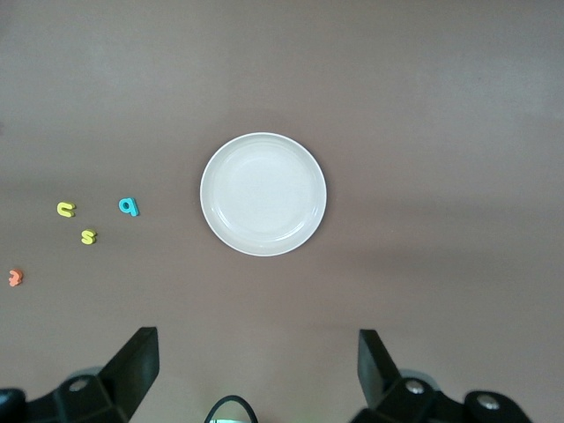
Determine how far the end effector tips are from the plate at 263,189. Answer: Close to 40.2 centimeters.
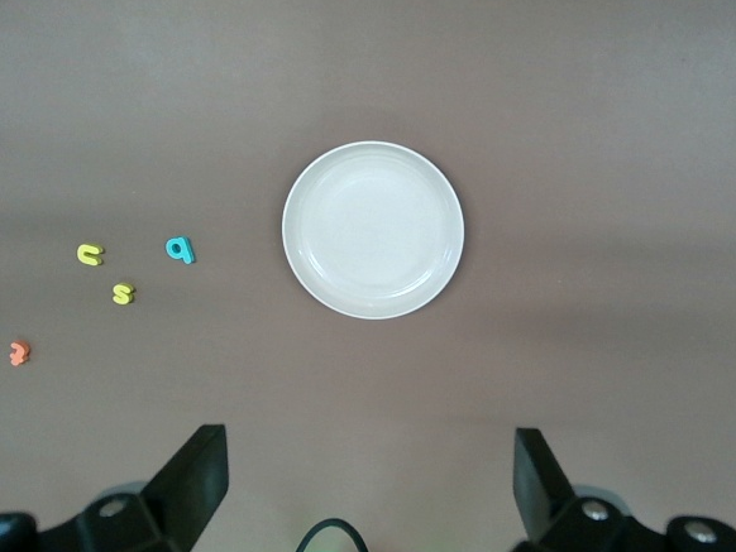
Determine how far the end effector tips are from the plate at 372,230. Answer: Close to 40.3 centimeters.
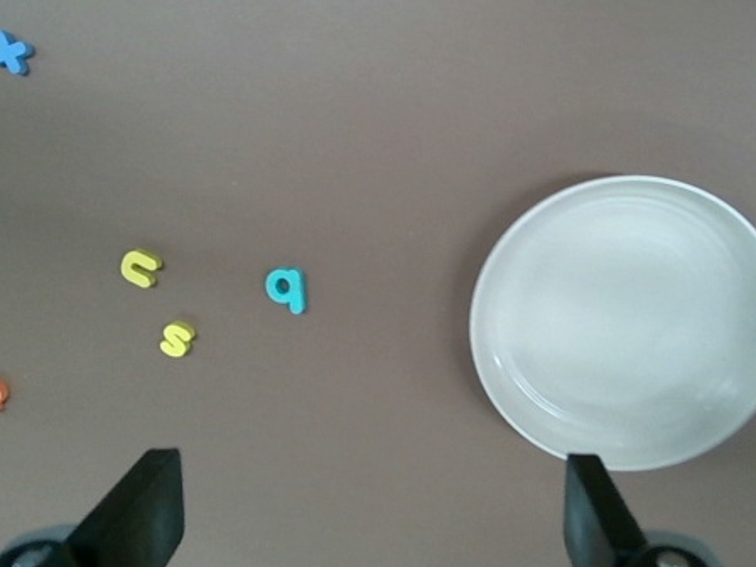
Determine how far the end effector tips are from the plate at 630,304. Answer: Close to 30.8 centimeters.
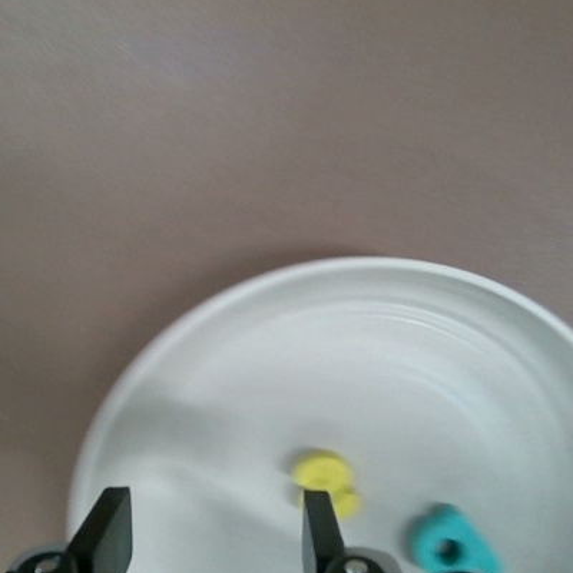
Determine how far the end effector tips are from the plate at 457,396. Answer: Close to 9.6 centimeters.
